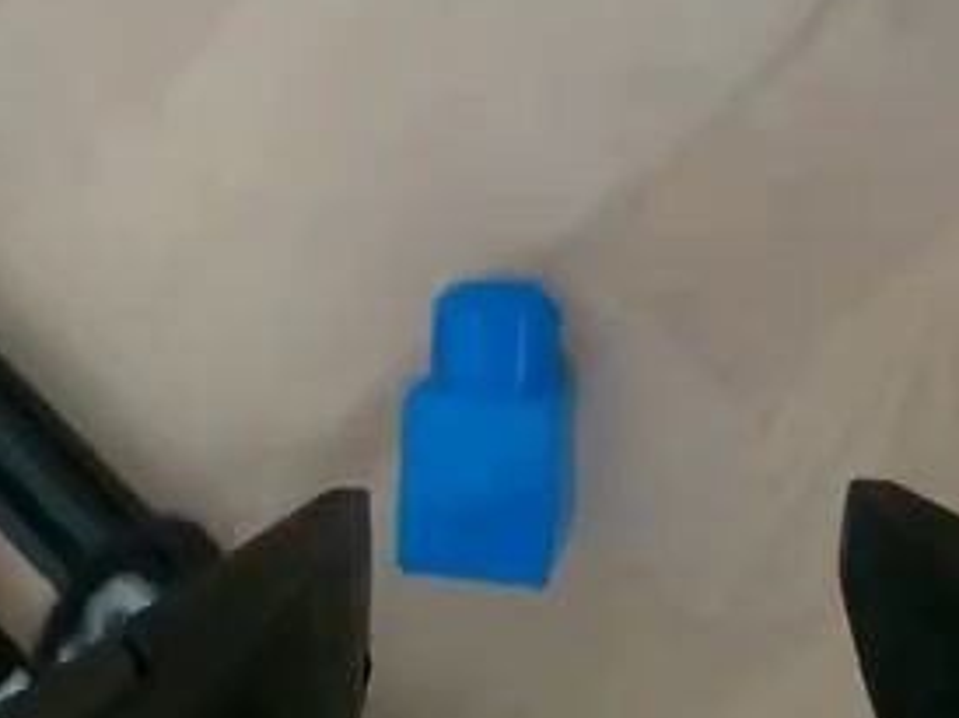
The blue brick at pixel (488, 439) has a width of 3 cm.
Based on the photo, the length of the blue brick at pixel (488, 439) is estimated at 6 cm.
Relative to the camera, the blue brick at pixel (488, 439) sits at a depth of 23 cm.
